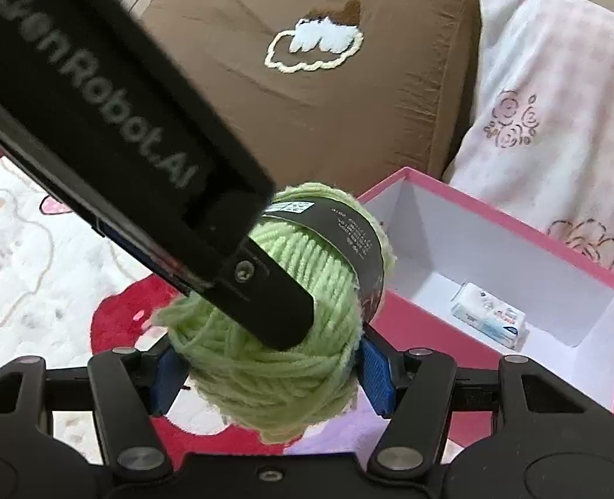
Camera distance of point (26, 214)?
~17.7 in.

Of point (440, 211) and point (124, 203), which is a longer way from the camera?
Point (440, 211).

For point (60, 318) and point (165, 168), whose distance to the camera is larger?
Point (60, 318).

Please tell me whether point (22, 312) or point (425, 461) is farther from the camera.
Point (22, 312).

